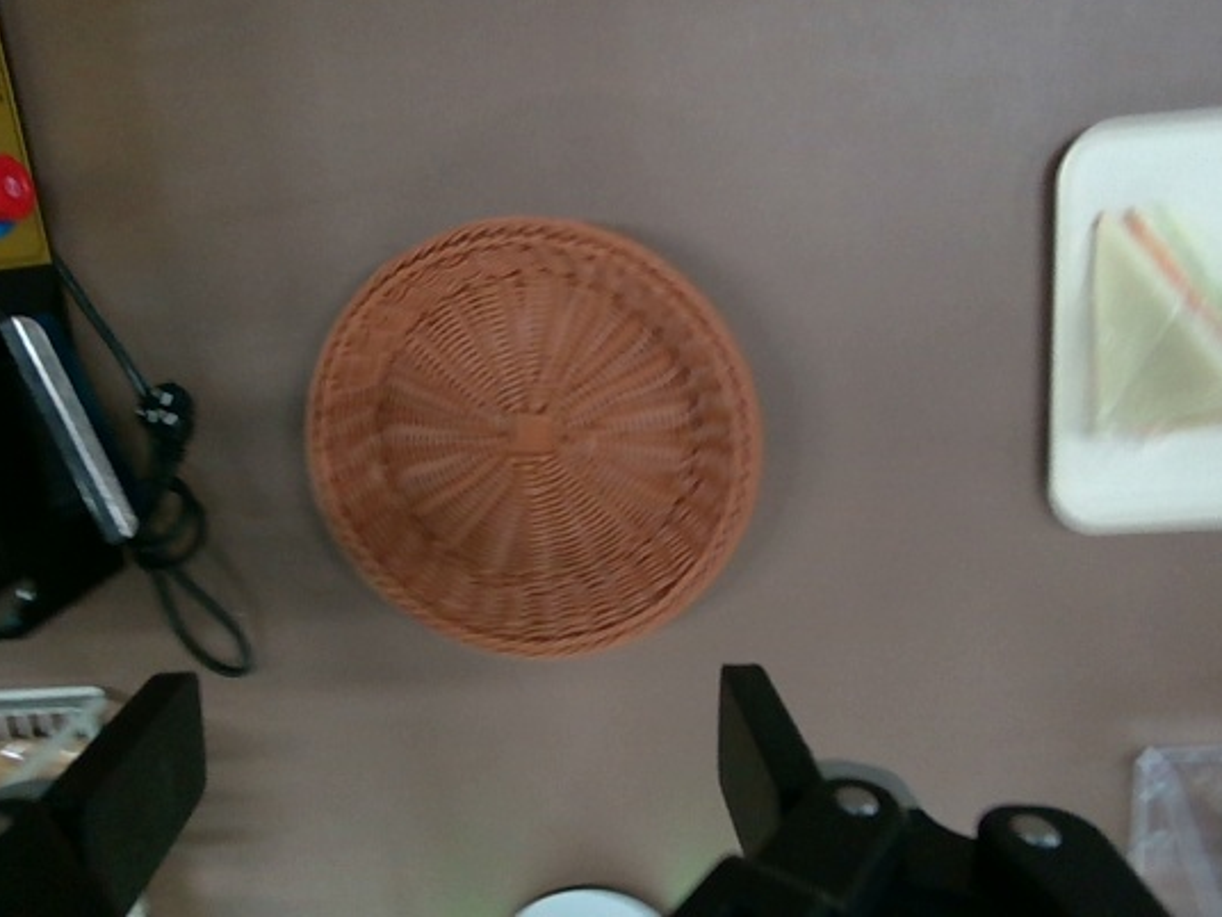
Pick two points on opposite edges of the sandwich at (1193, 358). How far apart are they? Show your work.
Real size ≈ 12.0 cm
Opposite edges: (1193, 242), (1193, 427)
Size in pixels = 427 - 242 = 185 px
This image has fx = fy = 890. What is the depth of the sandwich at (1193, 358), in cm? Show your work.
Depth = focal length · real size / size in pixels = 890 · 12.0 / 185 = 57.7 cm
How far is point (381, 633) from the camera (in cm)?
66.0
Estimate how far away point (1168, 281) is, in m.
0.553
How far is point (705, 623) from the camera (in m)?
0.636
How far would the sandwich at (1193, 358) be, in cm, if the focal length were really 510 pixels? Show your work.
Depth = focal length · real size / size in pixels = 510 · 12.0 / 185 = 33.1 cm
